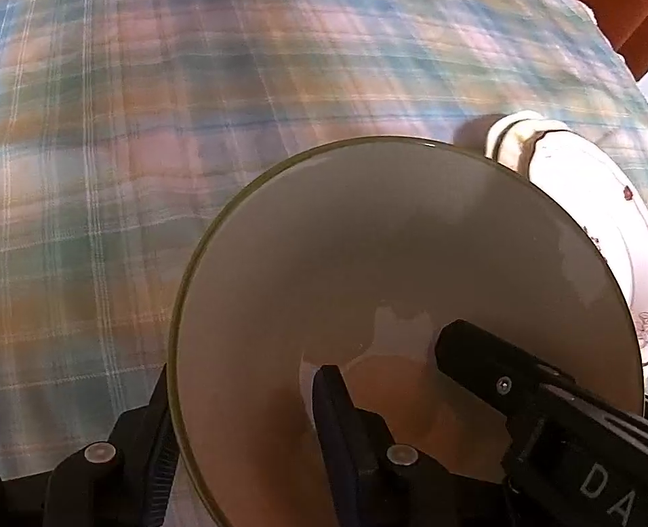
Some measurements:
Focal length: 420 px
Distance from camera to pixel (x=220, y=460): does it exceed 100 millimeters? True or false?
false
What's the extra depth of pixel (x=81, y=187) beyond pixel (x=57, y=355)?
About 32 millimeters further away.
Which sits closer to the camera, pixel (x=224, y=198) or pixel (x=392, y=112), in this frame?
Pixel (x=224, y=198) is nearer the lens.
